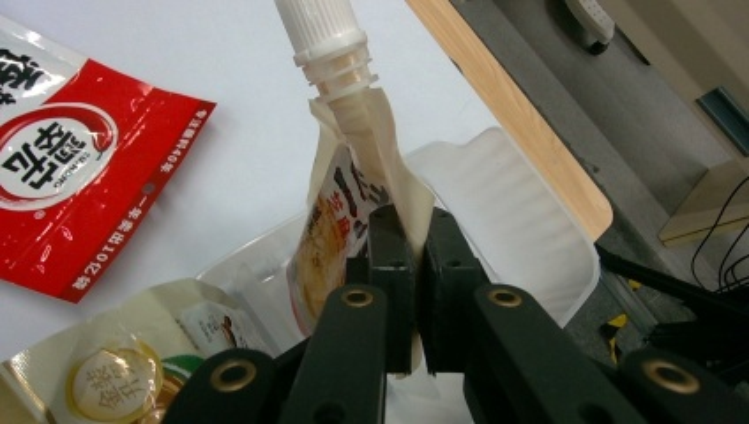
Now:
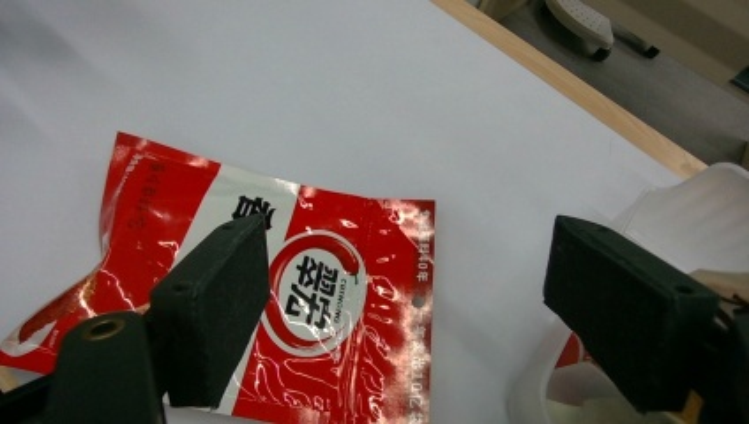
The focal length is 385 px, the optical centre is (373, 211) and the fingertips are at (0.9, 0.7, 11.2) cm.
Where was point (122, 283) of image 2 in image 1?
out of view
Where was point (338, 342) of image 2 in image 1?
[48, 205]
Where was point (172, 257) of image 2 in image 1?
out of view
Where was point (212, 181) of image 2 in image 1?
out of view
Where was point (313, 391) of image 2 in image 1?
out of view
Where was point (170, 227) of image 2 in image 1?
out of view
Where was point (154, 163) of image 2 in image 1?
out of view
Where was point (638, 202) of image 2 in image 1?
[424, 149]
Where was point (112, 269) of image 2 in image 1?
out of view
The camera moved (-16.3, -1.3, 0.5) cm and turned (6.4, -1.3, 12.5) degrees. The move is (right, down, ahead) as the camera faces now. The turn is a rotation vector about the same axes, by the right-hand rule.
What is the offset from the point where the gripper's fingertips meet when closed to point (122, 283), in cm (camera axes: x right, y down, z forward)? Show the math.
Match in image 1: out of view, so can't triangulate
Estimated depth ≈ 20.3 cm
Right of the camera ≈ -13.4 cm
Down from the camera ≈ 3.8 cm
From the fingertips = (right, down, depth) − fingertips = (-13.4, 3.8, 20.3) − (0.9, 0.7, 11.2) = (-14.3, 3.1, 9.1) cm
If I closed now, would that point be between the fingertips? no
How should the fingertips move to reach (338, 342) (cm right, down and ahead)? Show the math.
Match in image 1: (48, 205)
Lens distortion: small
With the camera's turn undone = (48, 205) rotated by (-6.4, 1.3, -12.5) degrees = (69, 317)
Disparity in x = 69 − 338 = -269 px
Pixels from centre = 69 − 373 = -304 px
Depth = (focal length × move right − pixels from centre × move ahead) / disparity = (385 × (-16.3) − (-304) × 0.5) / (-269) = (-6275.5 − (-152)) / (-269) = -6123.5 / (-269) = 22.8 cm
Right of the camera = (x − centre x) × depth / focal length = (338 − 373) × 22.8 / 385 = -2.1 cm
Down from the camera = (y − centre y) × depth / focal length = (342 − 211) × 22.8 / 385 = 7.8 cm
From the fingertips = (right, down, depth) − fingertips = (-2.1, 7.8, 22.8) − (0.9, 0.7, 11.2) = (-3.0, 7.1, 11.6) cm
If I closed now, would that point be between the fingertips? no
